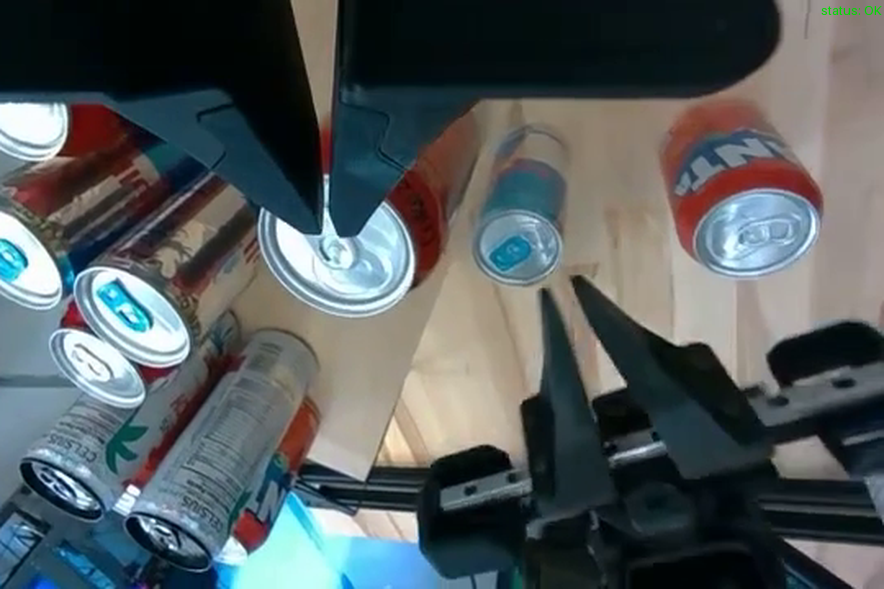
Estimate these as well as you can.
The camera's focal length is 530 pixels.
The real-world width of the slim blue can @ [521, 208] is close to 4.6 cm.
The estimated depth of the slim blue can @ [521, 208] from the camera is 29.6 cm.
